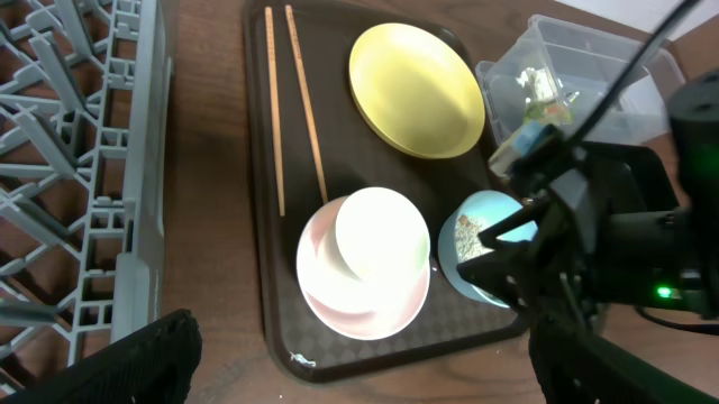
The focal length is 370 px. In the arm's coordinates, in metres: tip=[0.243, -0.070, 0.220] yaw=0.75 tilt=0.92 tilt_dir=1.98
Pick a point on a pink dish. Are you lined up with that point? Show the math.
Pink dish: at (367, 326)
Where the gripper would land if it went straight down: (244, 344)
Gap right in the image ≈ 0.100 m
Gap up in the image ≈ 0.016 m
Image right, in the arm's axes = (cos(yaw), sin(yaw)) = (cos(0.75), sin(0.75)) = (0.732, 0.682)
Image up, in the arm's axes = (-sin(yaw), cos(yaw)) = (-0.682, 0.732)
Move = gap right * image right + gap up * image up = 0.100 * (0.732, 0.682) + 0.016 * (-0.682, 0.732) = (0.062, 0.080) m
Goal = tip + move = (0.243, -0.070) + (0.062, 0.080) = (0.305, 0.010) m
Distance to move = sqrt(0.062^2 + 0.080^2) = 0.101 m
Lined up (within 0.02 m)? 0.101 >= 0.02, so no
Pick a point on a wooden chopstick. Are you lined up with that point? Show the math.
Wooden chopstick: at (296, 49)
Where the gripper would land if it went straight down: (244, 344)
Gap right in the image ≈ 0.014 m
Gap up in the image ≈ 0.300 m
Image right, in the arm's axes = (cos(yaw), sin(yaw)) = (cos(0.75), sin(0.75)) = (0.732, 0.682)
Image up, in the arm's axes = (-sin(yaw), cos(yaw)) = (-0.682, 0.732)
Move = gap right * image right + gap up * image up = 0.014 * (0.732, 0.682) + 0.300 * (-0.682, 0.732) = (-0.194, 0.229) m
Goal = tip + move = (0.243, -0.070) + (-0.194, 0.229) = (0.049, 0.159) m
Distance to move = sqrt((-0.194)^2 + 0.229^2) = 0.300 m
Lined up (within 0.02 m)? 0.300 >= 0.02, so no
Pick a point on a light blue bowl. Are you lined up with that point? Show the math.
Light blue bowl: at (490, 205)
Where the gripper would land if it went straight down: (244, 344)
Gap right in the image ≈ 0.231 m
Gap up in the image ≈ 0.142 m
Image right, in the arm's axes = (cos(yaw), sin(yaw)) = (cos(0.75), sin(0.75)) = (0.732, 0.682)
Image up, in the arm's axes = (-sin(yaw), cos(yaw)) = (-0.682, 0.732)
Move = gap right * image right + gap up * image up = 0.231 * (0.732, 0.682) + 0.142 * (-0.682, 0.732) = (0.072, 0.261) m
Goal = tip + move = (0.243, -0.070) + (0.072, 0.261) = (0.315, 0.191) m
Distance to move = sqrt(0.072^2 + 0.261^2) = 0.271 m
Lined up (within 0.02 m)? 0.271 >= 0.02, so no
